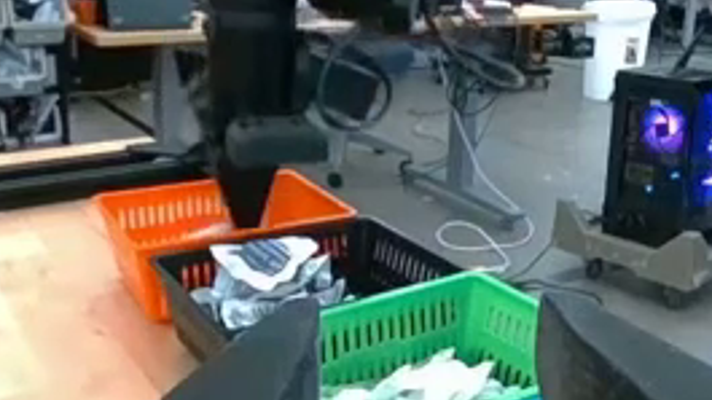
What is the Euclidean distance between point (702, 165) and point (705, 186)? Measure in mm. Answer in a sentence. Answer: My estimate is 67 mm.
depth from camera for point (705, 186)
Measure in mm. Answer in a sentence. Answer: It's 2341 mm away.
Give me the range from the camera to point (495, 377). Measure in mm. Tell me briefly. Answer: Somewhere near 459 mm.
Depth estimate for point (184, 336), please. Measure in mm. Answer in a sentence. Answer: I'd estimate 496 mm.
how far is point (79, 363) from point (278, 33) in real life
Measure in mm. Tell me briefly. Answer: Estimated: 225 mm.
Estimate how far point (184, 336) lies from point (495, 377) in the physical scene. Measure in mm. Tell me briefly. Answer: Just about 175 mm.
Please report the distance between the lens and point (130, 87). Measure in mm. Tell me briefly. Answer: 4228 mm from the camera.
